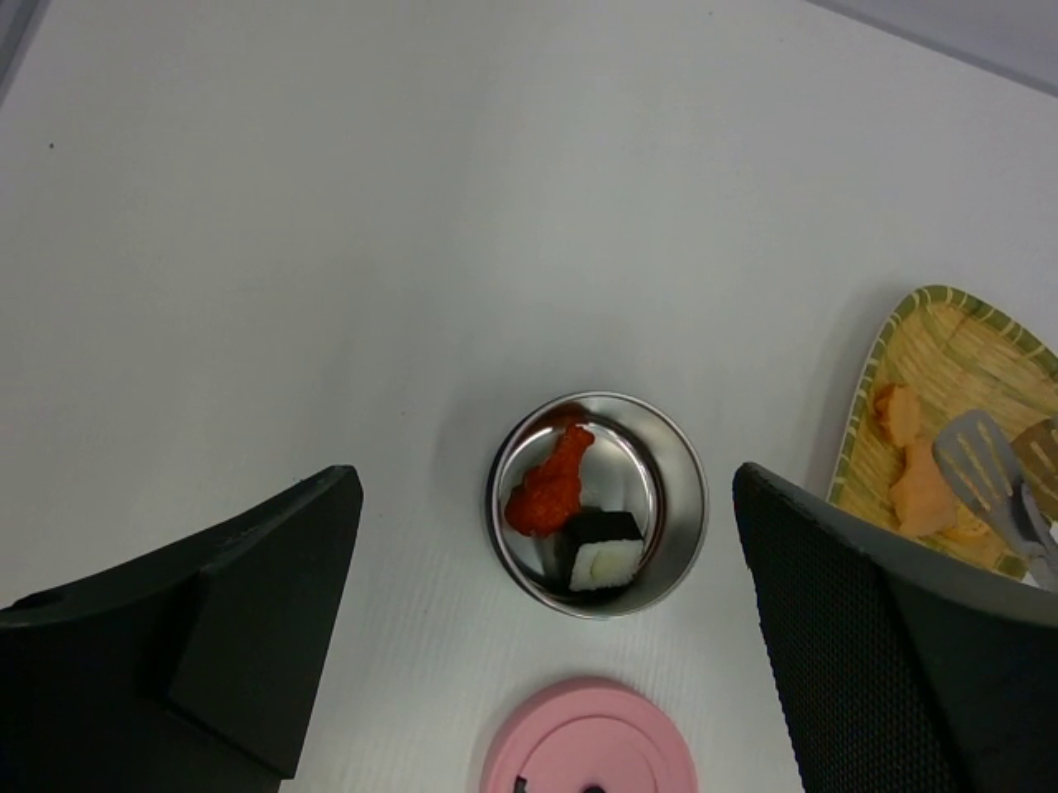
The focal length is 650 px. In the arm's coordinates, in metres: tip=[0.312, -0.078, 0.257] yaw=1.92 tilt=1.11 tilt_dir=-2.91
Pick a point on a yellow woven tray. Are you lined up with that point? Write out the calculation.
Yellow woven tray: pixel (946, 346)
Spot straight below the gripper: (453, 522)
Gap right in the picture ~ 0.342 m
Gap up in the picture ~ 0.123 m
Picture right, in the arm's axes = (cos(yaw), sin(yaw)) = (cos(1.92), sin(1.92)) = (-0.342, 0.940)
Picture up, in the arm's axes = (-sin(yaw), cos(yaw)) = (-0.940, -0.342)
Move = gap right * picture right + gap up * picture up = 0.342 * (-0.342, 0.940) + 0.123 * (-0.940, -0.342) = (-0.233, 0.279) m
New position = tip + move = (0.312, -0.078) + (-0.233, 0.279) = (0.079, 0.201) m
Distance to move = sqrt((-0.233)**2 + 0.279**2) = 0.363 m
Lined up (within 0.02 m)? 0.363 >= 0.02, so no
